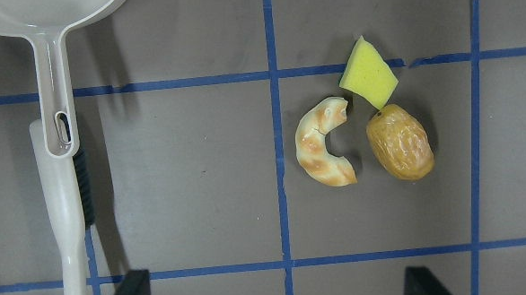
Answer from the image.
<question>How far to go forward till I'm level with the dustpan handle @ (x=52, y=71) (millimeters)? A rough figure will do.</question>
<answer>Around 263 millimetres.</answer>
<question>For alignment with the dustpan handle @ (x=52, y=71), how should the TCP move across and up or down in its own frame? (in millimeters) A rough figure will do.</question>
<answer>Left by 206 millimetres, up by 88 millimetres.</answer>
